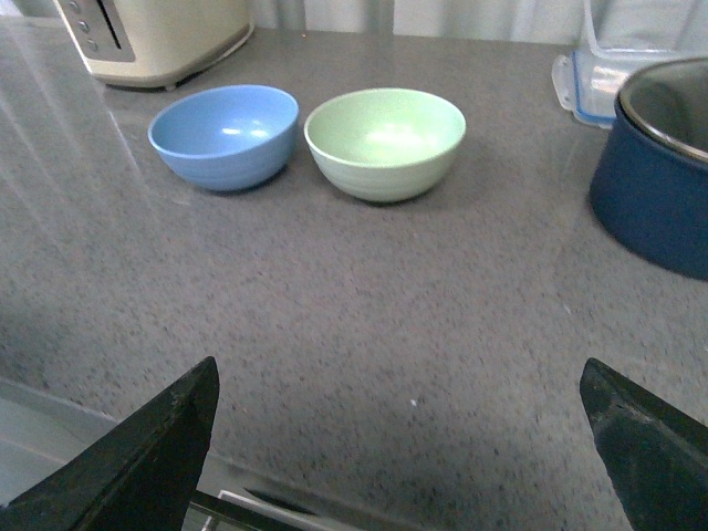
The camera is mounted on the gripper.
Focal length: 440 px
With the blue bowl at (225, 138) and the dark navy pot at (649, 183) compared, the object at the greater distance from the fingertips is the blue bowl.
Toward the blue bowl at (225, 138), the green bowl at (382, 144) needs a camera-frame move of 15.8 centimetres to the left, 1.1 centimetres up and 1.7 centimetres forward.
